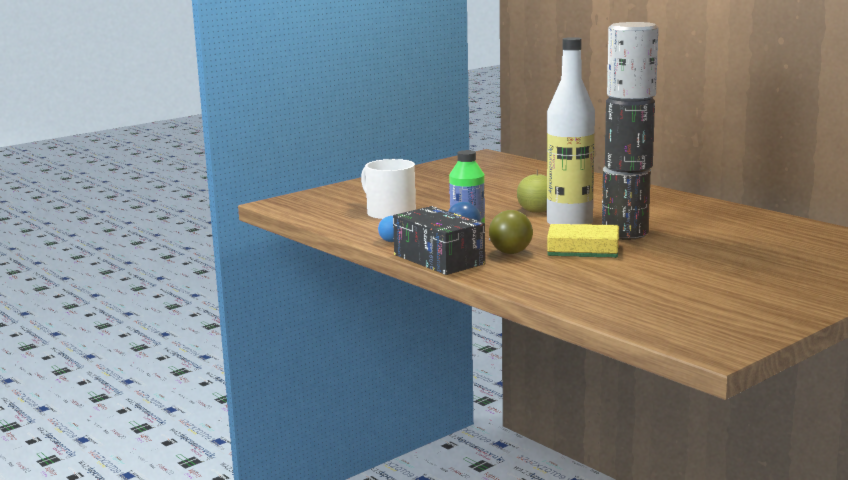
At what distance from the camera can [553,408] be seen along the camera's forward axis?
8.173 ft

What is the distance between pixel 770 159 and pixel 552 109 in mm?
422

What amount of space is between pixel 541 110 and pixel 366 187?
0.556 m

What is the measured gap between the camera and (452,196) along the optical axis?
182.8 centimetres

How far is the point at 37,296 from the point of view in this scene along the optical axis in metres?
3.596

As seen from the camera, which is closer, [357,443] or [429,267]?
[429,267]

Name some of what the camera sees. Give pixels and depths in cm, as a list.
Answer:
- bottle (570, 144): 178.7 cm

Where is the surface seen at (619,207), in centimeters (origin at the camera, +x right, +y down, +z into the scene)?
(30.4, -5.0, 173.9)

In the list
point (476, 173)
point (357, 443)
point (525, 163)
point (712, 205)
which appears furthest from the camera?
point (357, 443)

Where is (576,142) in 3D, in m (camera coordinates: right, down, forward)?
(0.243, -0.156, 1.786)

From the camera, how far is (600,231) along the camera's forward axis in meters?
1.697

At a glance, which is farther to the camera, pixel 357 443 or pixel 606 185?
pixel 357 443

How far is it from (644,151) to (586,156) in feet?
0.392

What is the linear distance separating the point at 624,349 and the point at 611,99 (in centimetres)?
48.4

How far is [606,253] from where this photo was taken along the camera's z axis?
167.4 cm

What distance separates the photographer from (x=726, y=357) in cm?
131.2

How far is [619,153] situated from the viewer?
1.708m

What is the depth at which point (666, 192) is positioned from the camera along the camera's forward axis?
6.619 feet
